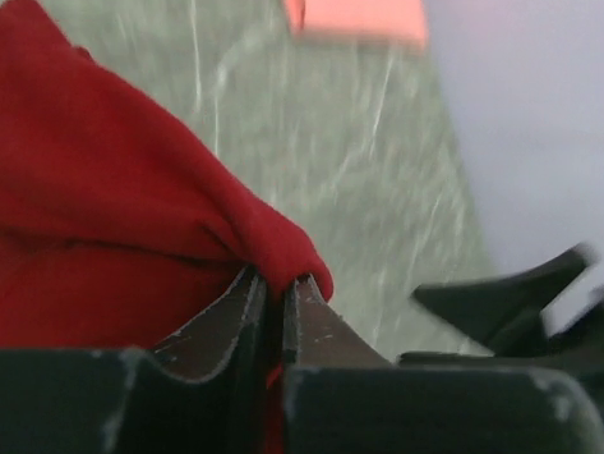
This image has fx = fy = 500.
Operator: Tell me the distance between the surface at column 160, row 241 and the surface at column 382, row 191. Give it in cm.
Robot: Around 50.6 centimeters.
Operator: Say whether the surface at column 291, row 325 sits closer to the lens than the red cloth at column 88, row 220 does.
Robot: yes
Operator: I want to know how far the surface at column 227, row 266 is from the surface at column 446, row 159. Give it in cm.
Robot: Best guess: 62.4 centimeters.
